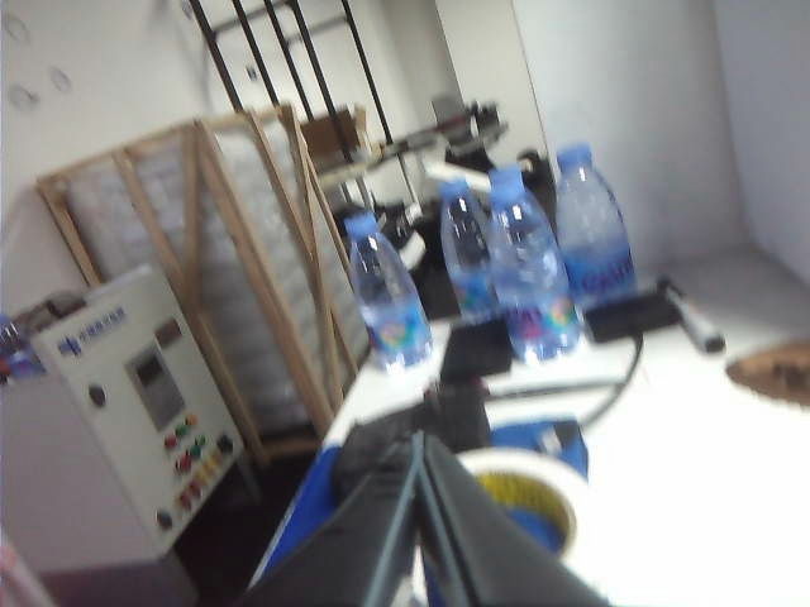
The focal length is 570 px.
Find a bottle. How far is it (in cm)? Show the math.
Position in the image: (392, 312)
Edges: (358, 214), (410, 365)
Size in pixels = √((410 - 358)² + (365 - 214)²) = 160 px
Actual size ≈ 17.4 cm
Depth = focal length · actual size / size in pixels = 570 · 17.4 / 160 = 62.0 cm
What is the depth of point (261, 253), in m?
2.051
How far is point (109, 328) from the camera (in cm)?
177.8
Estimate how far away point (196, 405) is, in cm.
207.3
